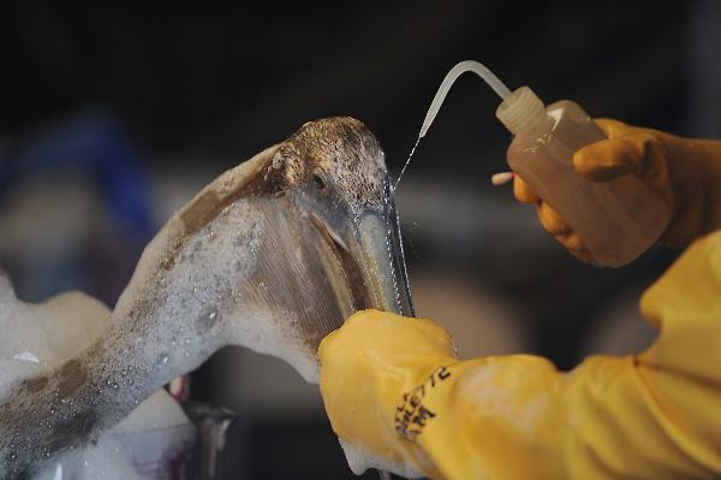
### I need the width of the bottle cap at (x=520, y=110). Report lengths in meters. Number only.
0.032

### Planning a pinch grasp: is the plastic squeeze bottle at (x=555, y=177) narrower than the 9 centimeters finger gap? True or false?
true

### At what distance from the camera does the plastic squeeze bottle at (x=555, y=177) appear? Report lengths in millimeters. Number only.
1126

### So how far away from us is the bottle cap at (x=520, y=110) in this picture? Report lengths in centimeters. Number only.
104.1

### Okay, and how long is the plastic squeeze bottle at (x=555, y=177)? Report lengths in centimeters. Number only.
20.0

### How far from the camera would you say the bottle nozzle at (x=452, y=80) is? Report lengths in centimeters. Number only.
107.0

